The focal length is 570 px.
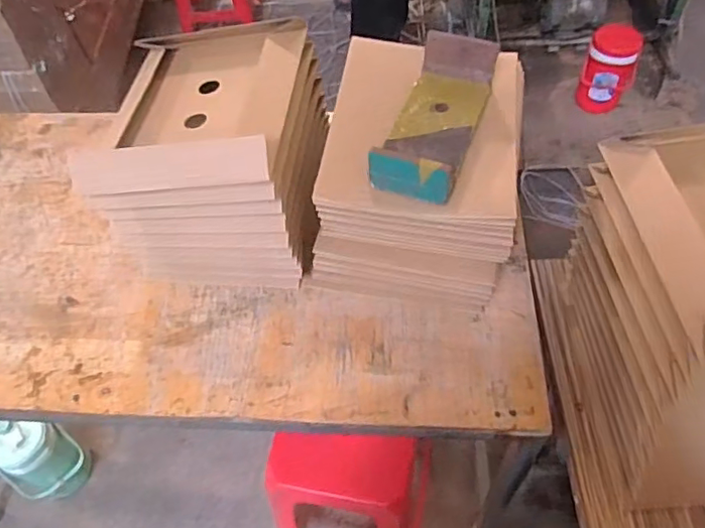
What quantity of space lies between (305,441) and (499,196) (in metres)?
0.625

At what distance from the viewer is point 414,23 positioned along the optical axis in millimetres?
2690

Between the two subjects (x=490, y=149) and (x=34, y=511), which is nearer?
(x=490, y=149)

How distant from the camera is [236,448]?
142.4 cm

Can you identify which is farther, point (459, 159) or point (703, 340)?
point (459, 159)

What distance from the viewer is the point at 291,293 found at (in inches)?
32.99

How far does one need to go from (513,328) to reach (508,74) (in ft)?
1.161

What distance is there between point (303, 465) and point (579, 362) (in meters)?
0.549

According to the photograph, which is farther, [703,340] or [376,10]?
[376,10]

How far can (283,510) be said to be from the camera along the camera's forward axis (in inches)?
43.20

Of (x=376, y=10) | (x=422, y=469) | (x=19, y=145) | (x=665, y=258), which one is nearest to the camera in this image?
(x=665, y=258)

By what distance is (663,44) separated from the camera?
197.8 cm

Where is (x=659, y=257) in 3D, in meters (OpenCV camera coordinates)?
(0.306, -0.006, 0.565)

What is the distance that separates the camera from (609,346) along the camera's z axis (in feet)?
2.294

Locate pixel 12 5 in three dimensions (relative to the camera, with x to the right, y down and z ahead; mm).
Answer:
(-958, -730, 1602)

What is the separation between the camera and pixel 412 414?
2.355 ft

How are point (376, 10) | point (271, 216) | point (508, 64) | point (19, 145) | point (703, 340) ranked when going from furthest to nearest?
1. point (376, 10)
2. point (19, 145)
3. point (508, 64)
4. point (271, 216)
5. point (703, 340)

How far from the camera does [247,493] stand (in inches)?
54.38

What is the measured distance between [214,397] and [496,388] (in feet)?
1.207

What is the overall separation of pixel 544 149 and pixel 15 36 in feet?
5.415

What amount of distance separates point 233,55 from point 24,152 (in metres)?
0.541

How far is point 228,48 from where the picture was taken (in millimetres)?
784

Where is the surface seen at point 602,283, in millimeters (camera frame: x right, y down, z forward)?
(309, 24, 700)
